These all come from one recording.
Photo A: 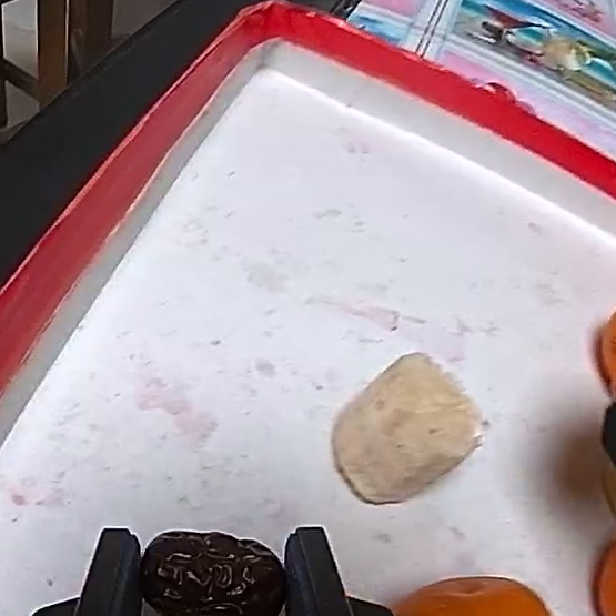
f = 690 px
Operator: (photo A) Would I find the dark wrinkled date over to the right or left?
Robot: left
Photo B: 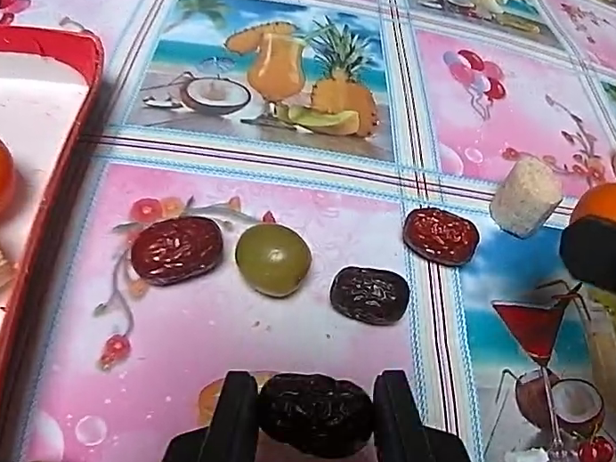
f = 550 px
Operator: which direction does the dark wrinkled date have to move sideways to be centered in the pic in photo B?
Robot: right
